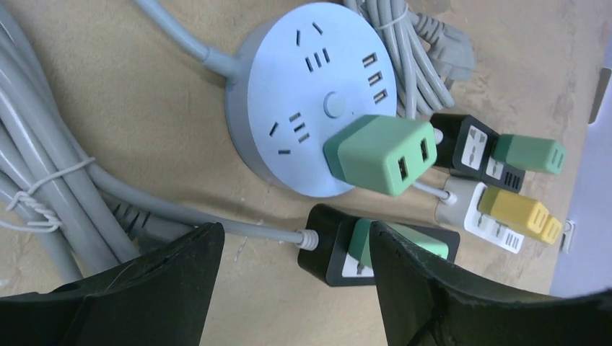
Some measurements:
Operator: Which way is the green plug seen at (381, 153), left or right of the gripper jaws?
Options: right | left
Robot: right
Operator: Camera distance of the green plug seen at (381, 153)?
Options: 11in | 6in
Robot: 6in
